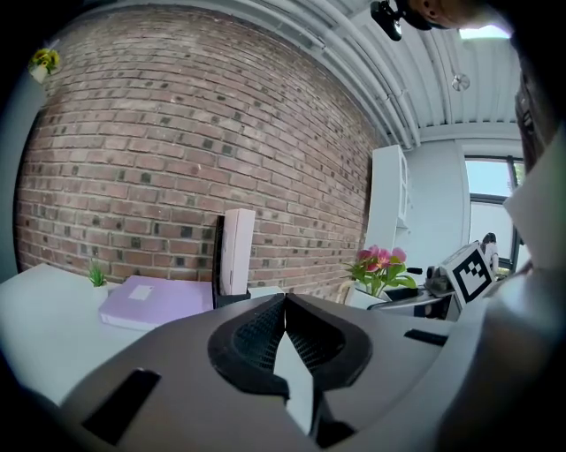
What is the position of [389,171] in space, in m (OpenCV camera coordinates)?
(0.907, -0.462, 0.916)

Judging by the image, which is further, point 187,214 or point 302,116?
point 302,116

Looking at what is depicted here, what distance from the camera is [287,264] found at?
0.705 metres

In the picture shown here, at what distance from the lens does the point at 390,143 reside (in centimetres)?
154.8

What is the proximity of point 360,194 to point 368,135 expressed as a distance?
2.433ft

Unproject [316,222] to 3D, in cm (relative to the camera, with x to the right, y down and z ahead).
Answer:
(19.7, -2.1, 78.5)

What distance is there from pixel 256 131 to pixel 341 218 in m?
0.782

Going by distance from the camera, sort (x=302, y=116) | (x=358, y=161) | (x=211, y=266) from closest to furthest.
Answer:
(x=211, y=266) < (x=302, y=116) < (x=358, y=161)

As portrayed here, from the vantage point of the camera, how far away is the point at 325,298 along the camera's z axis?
0.946 metres

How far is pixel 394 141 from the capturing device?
151.2 cm

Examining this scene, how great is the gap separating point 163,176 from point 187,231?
0.745 feet

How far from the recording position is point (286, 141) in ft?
2.038

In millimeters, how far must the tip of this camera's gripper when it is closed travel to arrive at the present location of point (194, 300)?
404

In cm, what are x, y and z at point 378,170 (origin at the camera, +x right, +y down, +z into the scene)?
(85.1, -49.4, 100.2)

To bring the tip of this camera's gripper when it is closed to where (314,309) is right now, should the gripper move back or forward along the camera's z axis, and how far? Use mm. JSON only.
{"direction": "back", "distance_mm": 32}

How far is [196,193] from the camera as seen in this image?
443mm

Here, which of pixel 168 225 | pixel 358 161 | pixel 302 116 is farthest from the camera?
pixel 358 161

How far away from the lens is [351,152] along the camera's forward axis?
94.6cm

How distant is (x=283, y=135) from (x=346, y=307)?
0.745 m

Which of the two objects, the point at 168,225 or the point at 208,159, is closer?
the point at 168,225

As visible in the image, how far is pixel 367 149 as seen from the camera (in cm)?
110.5

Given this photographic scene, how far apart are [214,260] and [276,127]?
68.1 cm

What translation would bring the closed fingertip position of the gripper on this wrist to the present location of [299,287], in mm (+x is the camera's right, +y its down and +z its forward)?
(90, 327, 661)

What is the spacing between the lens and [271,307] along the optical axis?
85mm

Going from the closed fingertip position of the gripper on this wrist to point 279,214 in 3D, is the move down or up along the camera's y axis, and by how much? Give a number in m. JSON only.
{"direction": "up", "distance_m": 0.109}

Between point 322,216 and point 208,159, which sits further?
point 322,216

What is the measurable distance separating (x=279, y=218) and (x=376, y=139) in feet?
5.394
